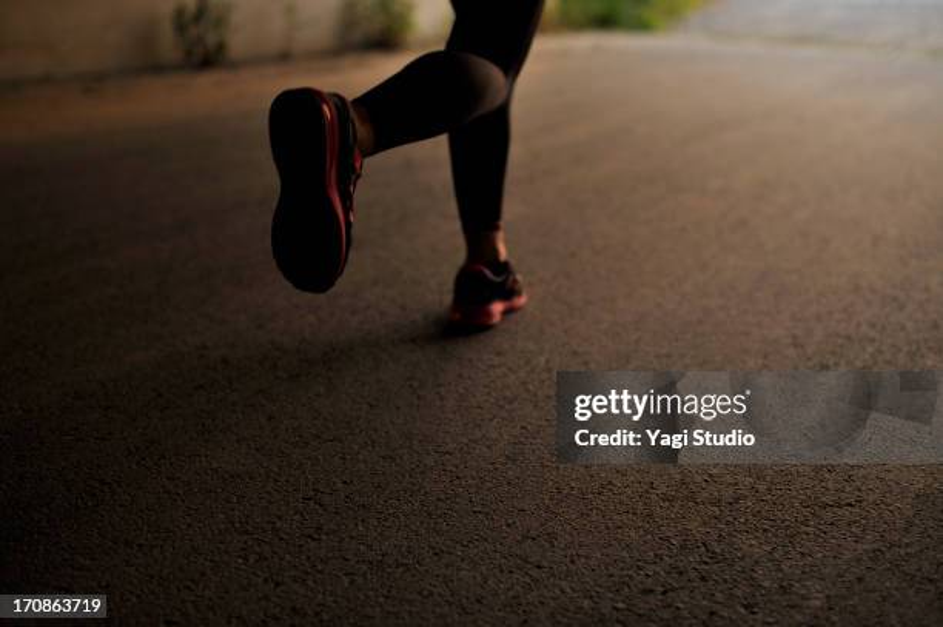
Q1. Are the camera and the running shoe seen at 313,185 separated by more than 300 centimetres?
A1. No.

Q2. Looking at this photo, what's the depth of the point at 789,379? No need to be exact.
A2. 218 centimetres.

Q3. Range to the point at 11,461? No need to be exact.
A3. 195 centimetres.

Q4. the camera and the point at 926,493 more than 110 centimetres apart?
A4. Yes.

